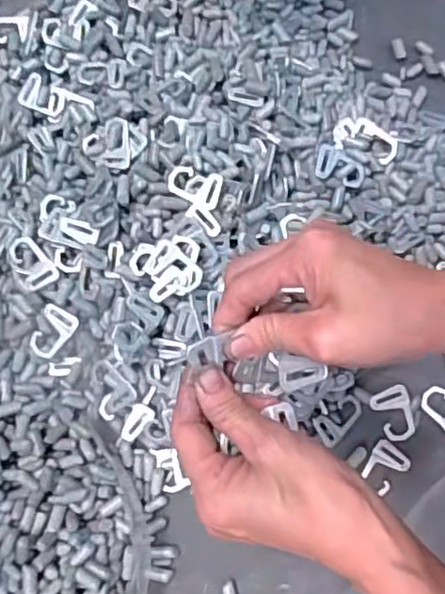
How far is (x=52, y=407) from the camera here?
50.1cm

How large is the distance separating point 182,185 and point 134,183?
0.128ft

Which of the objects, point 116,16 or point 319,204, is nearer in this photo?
point 319,204

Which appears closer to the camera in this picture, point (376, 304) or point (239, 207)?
point (376, 304)

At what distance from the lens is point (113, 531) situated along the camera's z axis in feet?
1.53

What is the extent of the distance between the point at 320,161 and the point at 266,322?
25.1 cm

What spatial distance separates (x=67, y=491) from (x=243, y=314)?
0.25 meters

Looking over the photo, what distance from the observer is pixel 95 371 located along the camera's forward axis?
1.649 feet

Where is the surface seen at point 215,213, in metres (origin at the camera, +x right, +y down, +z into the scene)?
(-0.005, -0.066, 0.495)

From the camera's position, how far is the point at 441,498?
0.44m

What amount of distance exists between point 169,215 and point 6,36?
244mm

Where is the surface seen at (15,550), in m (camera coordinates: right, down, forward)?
(-0.147, 0.181, 0.443)

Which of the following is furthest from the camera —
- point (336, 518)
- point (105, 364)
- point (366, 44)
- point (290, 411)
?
point (366, 44)

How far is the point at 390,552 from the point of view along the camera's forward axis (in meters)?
0.26

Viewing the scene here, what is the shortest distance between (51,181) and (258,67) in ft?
0.66

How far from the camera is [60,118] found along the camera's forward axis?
1.826 feet

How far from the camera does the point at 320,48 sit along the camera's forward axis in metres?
0.57

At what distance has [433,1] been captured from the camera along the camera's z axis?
56.5 cm

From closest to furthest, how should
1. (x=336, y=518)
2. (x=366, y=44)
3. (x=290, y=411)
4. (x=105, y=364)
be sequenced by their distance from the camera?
(x=336, y=518)
(x=290, y=411)
(x=105, y=364)
(x=366, y=44)

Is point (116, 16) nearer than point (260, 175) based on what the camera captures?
No

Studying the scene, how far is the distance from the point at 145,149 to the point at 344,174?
165mm

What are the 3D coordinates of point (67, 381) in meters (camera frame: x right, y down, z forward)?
(-0.126, 0.070, 0.510)

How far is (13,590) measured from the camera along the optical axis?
0.43m
